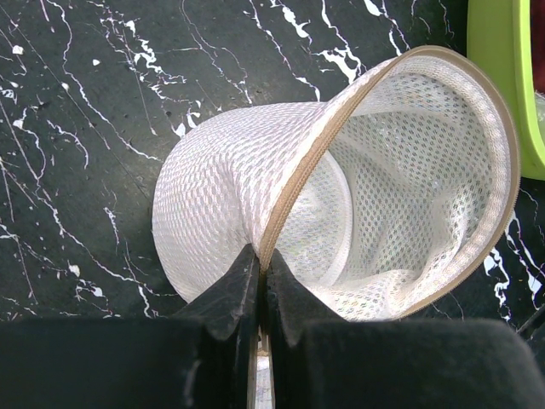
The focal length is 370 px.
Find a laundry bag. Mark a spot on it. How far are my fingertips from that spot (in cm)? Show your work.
Where the fingertips would meet: pixel (262, 254), depth: about 14.9 cm
Laundry bag: pixel (363, 181), depth: about 24.8 cm
Forward = object depth - fingertip depth = 24.8 - 14.9 = 9.9 cm
Right of the fingertips: about 6.6 cm
Down from the fingertips: about -3.7 cm
Distance = sqrt(forward^2 + right^2 + down^2) = sqrt(9.9^2 + 6.6^2 + (-3.7)^2) = 12.5 cm
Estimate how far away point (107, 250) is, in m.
0.26
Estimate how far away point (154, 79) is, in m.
0.27
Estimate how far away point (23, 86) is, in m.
0.24
